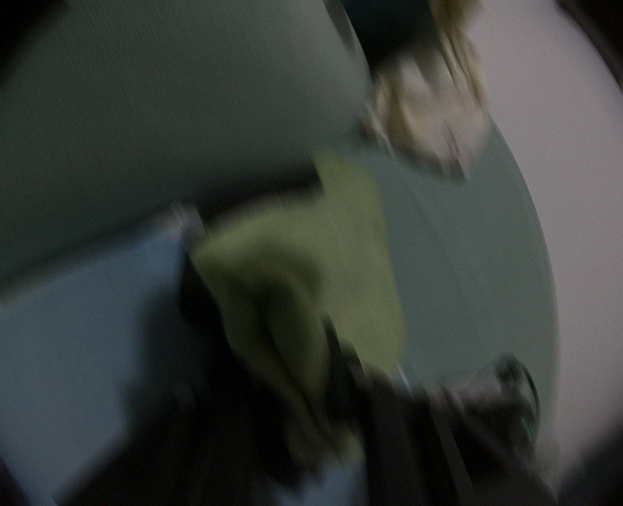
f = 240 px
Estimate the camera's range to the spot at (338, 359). Approximately 0.087 meters.
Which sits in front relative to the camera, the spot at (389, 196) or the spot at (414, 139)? The spot at (414, 139).
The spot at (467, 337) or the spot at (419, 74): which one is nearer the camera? The spot at (419, 74).
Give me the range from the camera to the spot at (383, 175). Approximately 0.309 meters.
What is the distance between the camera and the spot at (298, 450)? Approximately 0.080 meters.
